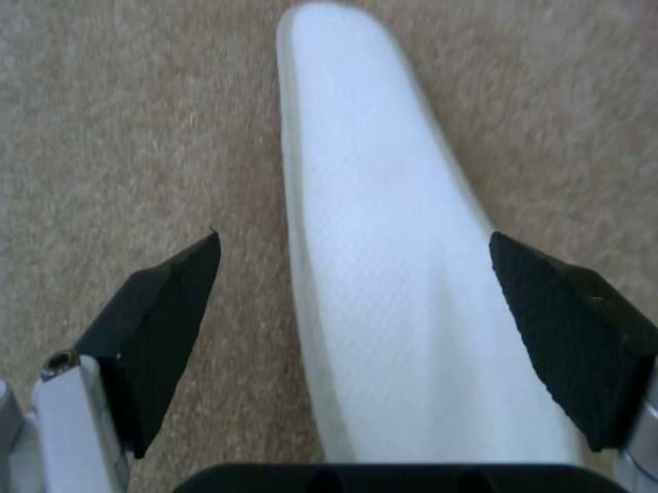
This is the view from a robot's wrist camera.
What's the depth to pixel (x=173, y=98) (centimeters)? 21.7 centimeters
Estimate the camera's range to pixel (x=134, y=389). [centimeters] 7.2 centimeters
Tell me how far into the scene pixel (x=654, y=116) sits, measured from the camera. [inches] 8.3 inches
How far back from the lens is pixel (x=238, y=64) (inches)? 8.9 inches
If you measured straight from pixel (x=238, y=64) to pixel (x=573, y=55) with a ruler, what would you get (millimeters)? 232 millimeters
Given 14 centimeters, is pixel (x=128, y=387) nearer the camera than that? Yes
